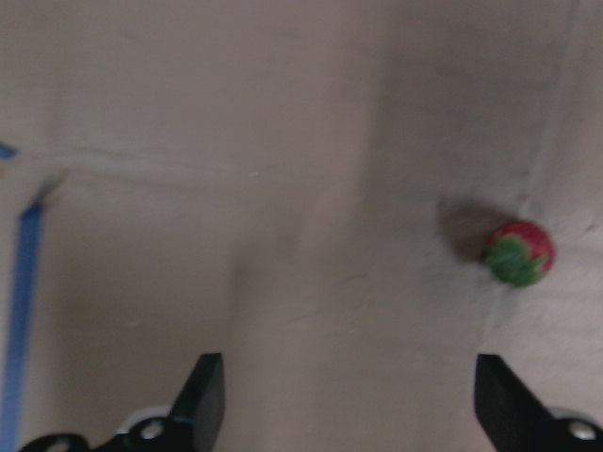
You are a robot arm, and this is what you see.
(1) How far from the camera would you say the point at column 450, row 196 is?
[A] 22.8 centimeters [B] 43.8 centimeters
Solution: [A]
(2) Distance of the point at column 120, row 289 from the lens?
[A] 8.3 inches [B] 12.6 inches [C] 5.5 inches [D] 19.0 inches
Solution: [A]
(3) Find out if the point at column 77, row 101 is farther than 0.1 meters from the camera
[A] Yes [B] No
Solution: [A]
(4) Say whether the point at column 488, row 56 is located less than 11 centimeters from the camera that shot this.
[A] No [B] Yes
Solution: [A]
